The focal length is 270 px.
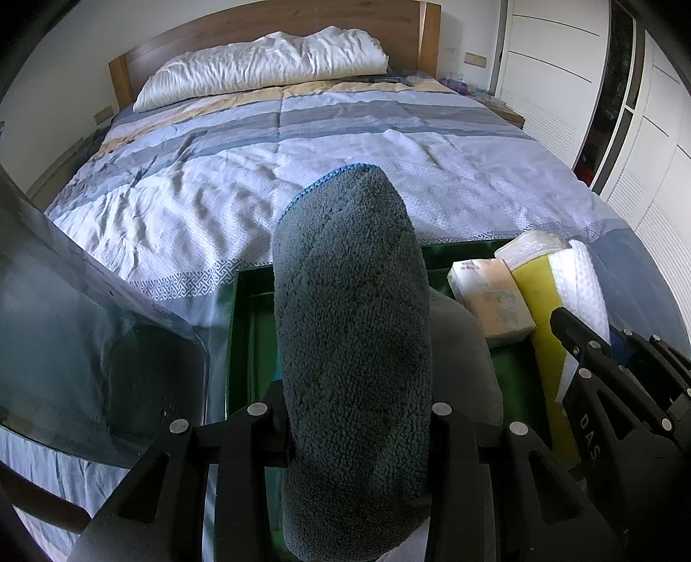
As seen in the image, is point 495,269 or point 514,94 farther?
point 514,94

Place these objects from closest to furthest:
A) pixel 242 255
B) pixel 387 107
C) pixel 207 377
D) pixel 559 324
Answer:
pixel 559 324 → pixel 207 377 → pixel 242 255 → pixel 387 107

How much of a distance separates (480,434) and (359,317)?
0.177 ft

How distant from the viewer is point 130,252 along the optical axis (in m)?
0.252

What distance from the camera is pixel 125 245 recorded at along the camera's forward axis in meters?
0.261

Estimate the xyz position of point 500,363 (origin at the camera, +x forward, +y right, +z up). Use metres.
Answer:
(0.178, 0.118, -0.054)

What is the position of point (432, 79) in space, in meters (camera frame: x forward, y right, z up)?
(0.865, 0.379, 0.943)

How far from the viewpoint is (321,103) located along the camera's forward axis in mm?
600

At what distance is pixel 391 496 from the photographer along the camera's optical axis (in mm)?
59

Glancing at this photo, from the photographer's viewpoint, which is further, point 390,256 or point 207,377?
point 207,377

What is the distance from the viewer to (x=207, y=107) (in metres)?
0.703

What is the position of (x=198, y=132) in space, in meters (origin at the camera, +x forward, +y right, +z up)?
(0.520, -0.380, 0.411)

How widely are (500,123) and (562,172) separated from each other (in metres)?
0.263

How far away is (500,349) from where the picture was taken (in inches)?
7.25

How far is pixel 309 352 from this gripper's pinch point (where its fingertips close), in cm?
5.6

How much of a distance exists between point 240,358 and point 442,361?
12.9 centimetres

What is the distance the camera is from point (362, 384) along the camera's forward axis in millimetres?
71

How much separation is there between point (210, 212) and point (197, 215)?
19mm

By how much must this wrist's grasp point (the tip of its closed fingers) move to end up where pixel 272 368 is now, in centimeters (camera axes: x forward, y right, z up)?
(5.1, -5.3, -1.9)

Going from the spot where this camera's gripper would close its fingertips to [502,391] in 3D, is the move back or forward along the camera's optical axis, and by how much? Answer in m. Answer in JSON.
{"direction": "forward", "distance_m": 0.034}

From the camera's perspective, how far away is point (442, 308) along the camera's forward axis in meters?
0.153

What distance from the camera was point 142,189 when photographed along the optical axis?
35.3 centimetres

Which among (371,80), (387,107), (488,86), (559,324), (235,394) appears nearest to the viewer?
(559,324)

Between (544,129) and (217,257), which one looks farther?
(544,129)

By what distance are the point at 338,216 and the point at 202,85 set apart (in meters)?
1.081

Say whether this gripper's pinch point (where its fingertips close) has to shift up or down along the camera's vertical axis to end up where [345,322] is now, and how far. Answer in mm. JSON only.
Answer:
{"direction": "up", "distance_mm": 26}

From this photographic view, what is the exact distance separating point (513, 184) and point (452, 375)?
1.189 feet
